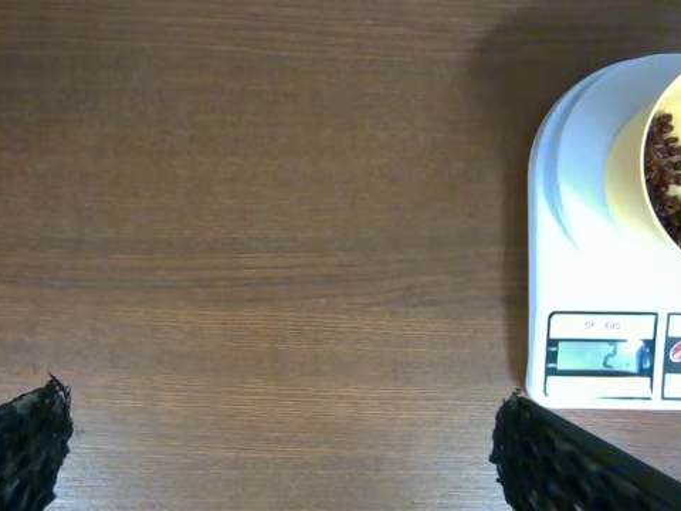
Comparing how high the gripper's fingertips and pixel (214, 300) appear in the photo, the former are lower.
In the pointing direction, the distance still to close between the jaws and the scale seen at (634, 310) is 6.7 in.
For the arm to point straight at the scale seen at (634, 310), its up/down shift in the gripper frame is 3.3 in down.
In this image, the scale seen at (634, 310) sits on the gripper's right.
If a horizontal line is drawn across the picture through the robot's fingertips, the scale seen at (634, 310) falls above it.
